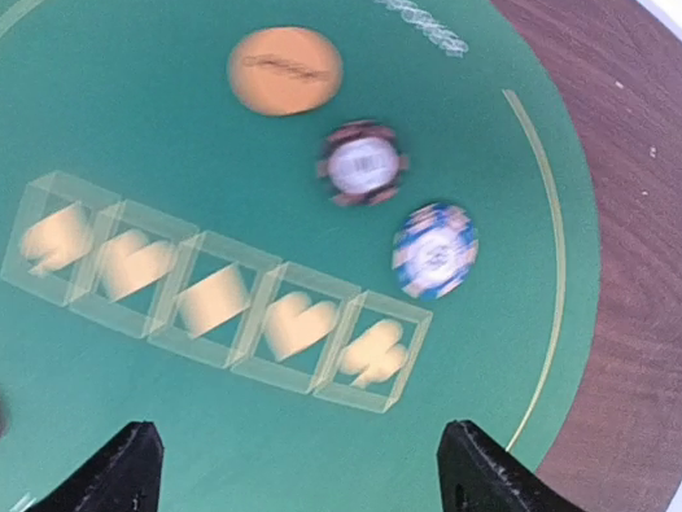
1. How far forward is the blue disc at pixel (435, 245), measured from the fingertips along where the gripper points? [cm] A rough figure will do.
14
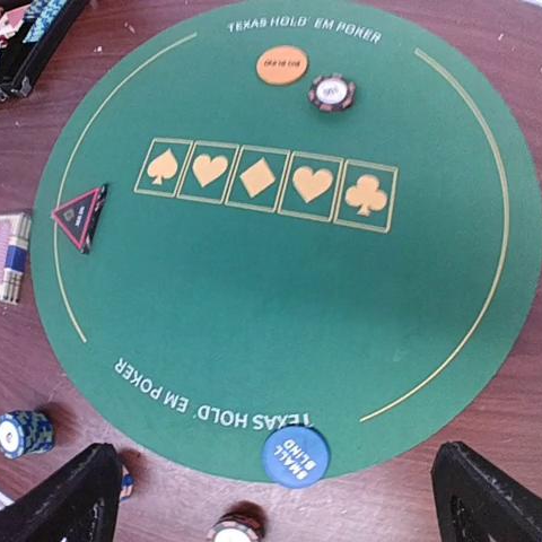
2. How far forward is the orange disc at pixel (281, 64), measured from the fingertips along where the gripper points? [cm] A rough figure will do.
33
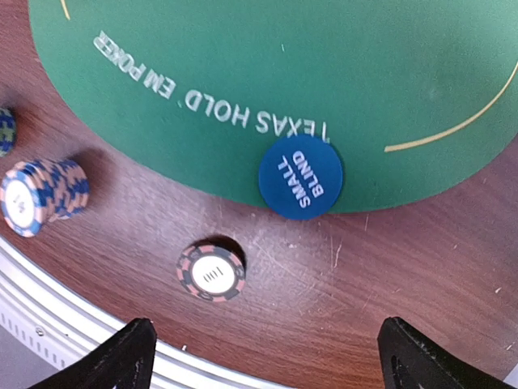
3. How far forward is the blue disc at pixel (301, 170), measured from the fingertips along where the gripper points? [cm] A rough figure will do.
8
